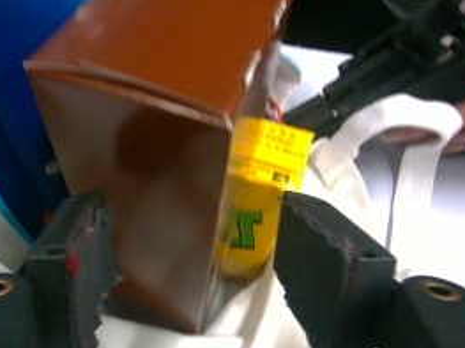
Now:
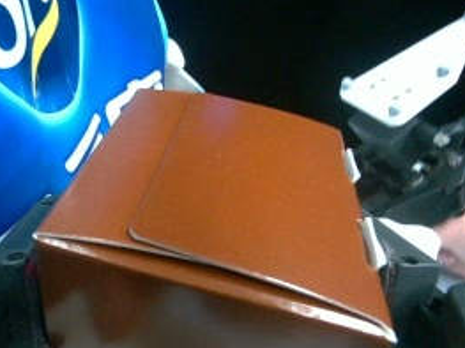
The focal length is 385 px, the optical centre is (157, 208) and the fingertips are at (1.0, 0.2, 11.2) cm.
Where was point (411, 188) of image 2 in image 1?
[436, 63]
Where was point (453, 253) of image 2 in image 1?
out of view
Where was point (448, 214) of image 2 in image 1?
out of view
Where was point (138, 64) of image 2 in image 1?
out of view
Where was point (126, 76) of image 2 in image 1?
out of view
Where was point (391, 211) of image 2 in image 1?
[413, 87]
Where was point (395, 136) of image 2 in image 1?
[422, 8]
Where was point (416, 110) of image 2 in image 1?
out of view
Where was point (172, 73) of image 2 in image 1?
out of view
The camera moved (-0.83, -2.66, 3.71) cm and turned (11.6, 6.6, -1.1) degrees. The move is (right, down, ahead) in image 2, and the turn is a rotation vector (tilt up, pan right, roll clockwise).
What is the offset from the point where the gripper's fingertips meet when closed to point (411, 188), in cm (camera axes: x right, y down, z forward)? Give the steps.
Match in image 1: (436, 63)
Lens distortion: small
Corrected for the turn = (436, 63) rotated by (-11.6, -6.6, 1.1) degrees = (364, 158)
Shift in x = 364 − 411 = -47 px
Pixels from centre = 364 − 157 = 207 px
Depth = (focal length × move right − pixels from centre × move ahead) ÷ shift = (385 × (-0.83) − 207 × 3.71) ÷ (-47) = (-319.55 − 767.97) ÷ (-47) = -1087.52 ÷ (-47) = 23.1 cm
Right of the camera = (x − centre x) × depth ÷ focal length = (411 − 157) × 23.1 ÷ 385 = 15.2 cm
Down from the camera = (y − centre y) × depth ÷ focal length = (188 − 208) × 23.1 ÷ 385 = -1.2 cm
Offset = (right, down, depth) − fingertips = (15.2, -1.2, 23.1) − (1.0, 0.2, 11.2) = (14.2, -1.4, 11.9) cm
Is that point where the fingertips would close? no
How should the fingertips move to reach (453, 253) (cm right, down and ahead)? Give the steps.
Match in image 1: out of view, so can't triangulate
Estimated depth ≈ 25.3 cm
Right of the camera ≈ 19.7 cm
Down from the camera ≈ 3.0 cm
Offset = (right, down, depth) − fingertips = (19.7, 3.0, 25.3) − (1.0, 0.2, 11.2) = (18.7, 2.8, 14.1) cm
Is that point where the fingertips would close? no
